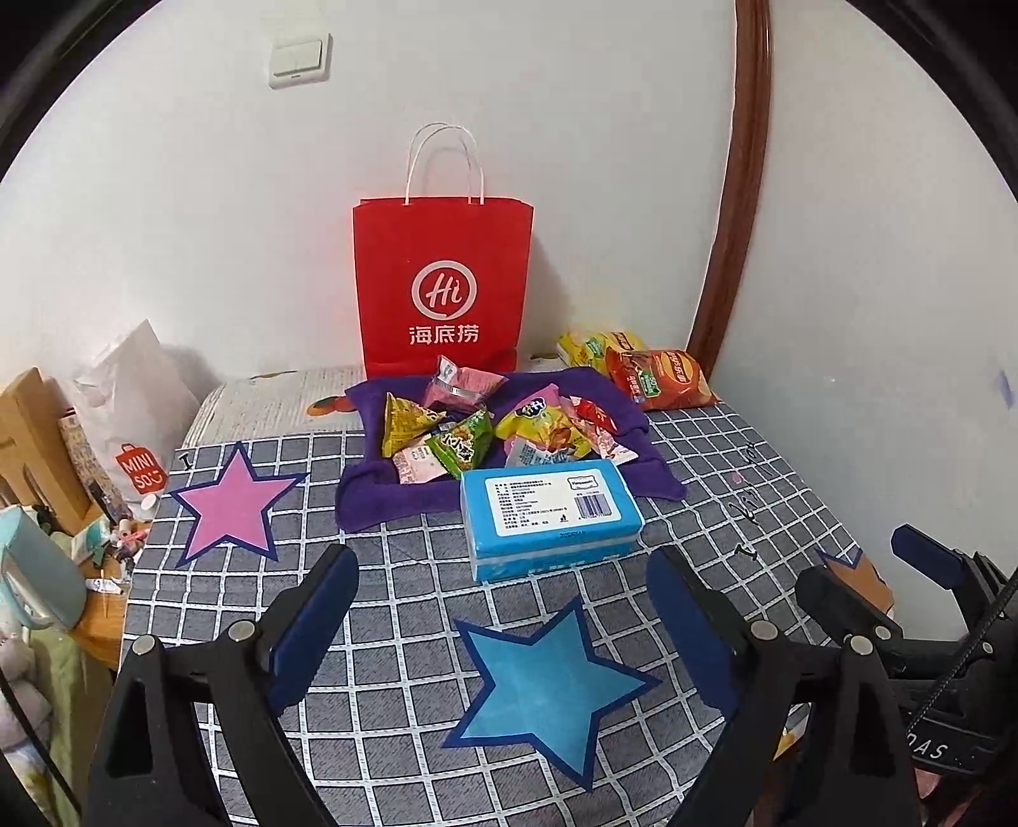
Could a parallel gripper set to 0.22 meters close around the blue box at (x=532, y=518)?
yep
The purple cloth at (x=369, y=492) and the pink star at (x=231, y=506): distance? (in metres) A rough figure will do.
0.18 meters
